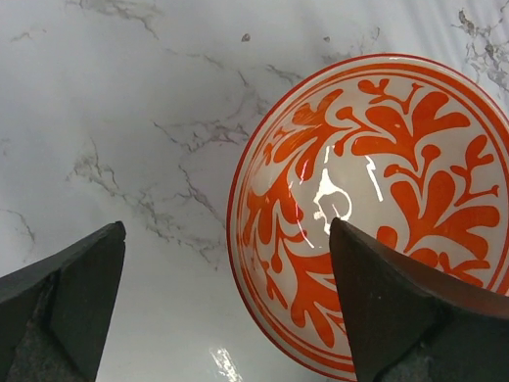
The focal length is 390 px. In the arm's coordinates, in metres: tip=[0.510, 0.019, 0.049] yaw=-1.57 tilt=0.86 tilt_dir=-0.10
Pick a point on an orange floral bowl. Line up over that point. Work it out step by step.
Orange floral bowl: pixel (387, 142)
Going straight down, the gripper lands at: (226, 230)
Gap right in the image ≈ 0.073 m
Gap up in the image ≈ 0.036 m
Image right, in the arm's axes = (cos(yaw), sin(yaw)) = (cos(-1.57), sin(-1.57)) = (0.001, -1.000)
Image up, in the arm's axes = (-sin(yaw), cos(yaw)) = (1.000, 0.001)
Move = gap right × image right + gap up × image up = 0.073 × (0.001, -1.000) + 0.036 × (1.000, 0.001) = (0.036, -0.073) m
Target = tip + move = (0.510, 0.019) + (0.036, -0.073) = (0.546, -0.054) m
Length of the move = √(0.036² + (-0.073)²) = 0.081 m
Lined up before moving (within 0.02 m)? 0.081 ≥ 0.02, so no
